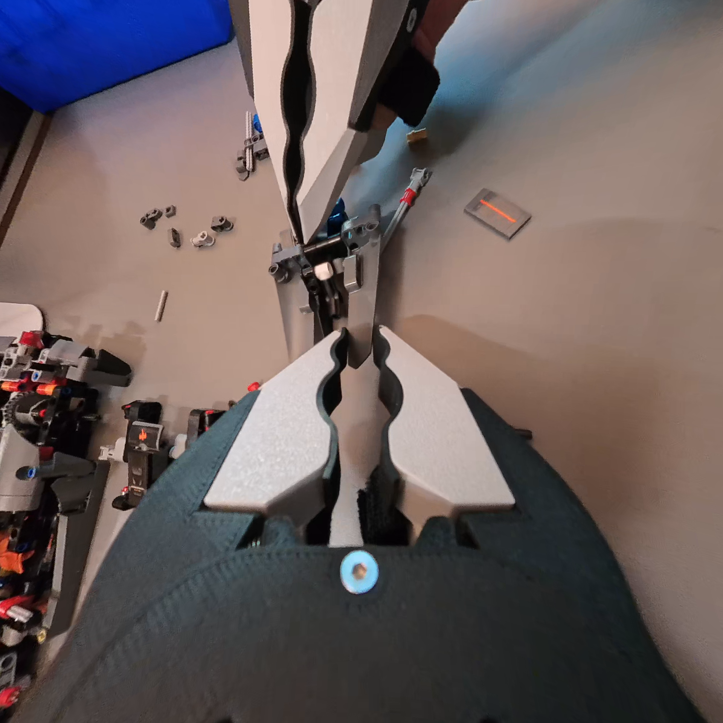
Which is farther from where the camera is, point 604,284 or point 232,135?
point 232,135

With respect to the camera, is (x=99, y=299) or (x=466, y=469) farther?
(x=99, y=299)

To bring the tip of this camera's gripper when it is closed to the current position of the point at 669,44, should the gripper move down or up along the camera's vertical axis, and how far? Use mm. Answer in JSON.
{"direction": "up", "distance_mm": 153}

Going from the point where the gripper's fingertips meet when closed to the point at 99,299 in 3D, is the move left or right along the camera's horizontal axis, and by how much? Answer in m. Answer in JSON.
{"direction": "left", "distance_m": 0.218}

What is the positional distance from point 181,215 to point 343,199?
14.2 cm

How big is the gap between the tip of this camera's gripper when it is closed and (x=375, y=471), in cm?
7.3

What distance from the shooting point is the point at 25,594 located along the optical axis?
0.602ft

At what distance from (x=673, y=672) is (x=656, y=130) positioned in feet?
0.78

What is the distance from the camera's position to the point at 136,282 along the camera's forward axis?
24.4 centimetres

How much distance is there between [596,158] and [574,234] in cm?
4.5

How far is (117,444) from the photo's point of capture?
0.20 meters

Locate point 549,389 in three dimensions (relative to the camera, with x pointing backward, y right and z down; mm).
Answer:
(-143, 89, 13)

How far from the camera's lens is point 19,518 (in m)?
0.19

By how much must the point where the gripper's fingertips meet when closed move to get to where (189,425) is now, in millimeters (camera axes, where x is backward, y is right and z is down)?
(-28, -102, 53)

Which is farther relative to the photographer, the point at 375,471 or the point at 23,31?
the point at 23,31

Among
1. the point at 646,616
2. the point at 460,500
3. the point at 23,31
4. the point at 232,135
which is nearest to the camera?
the point at 460,500

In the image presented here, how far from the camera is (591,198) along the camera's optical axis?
156 mm

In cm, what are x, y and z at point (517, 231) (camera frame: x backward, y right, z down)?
(-16.2, 8.3, -6.9)

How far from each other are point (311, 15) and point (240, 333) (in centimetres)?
15.6

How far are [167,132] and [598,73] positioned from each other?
331 mm

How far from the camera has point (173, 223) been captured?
9.72 inches

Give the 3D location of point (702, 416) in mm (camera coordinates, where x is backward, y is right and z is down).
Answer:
(-124, 140, 22)

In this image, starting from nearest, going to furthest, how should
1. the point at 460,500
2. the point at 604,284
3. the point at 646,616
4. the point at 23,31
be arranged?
1. the point at 460,500
2. the point at 646,616
3. the point at 604,284
4. the point at 23,31

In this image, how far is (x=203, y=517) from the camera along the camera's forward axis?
0.200 ft

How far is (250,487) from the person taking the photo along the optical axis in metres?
0.07

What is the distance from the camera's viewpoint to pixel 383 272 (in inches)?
7.17
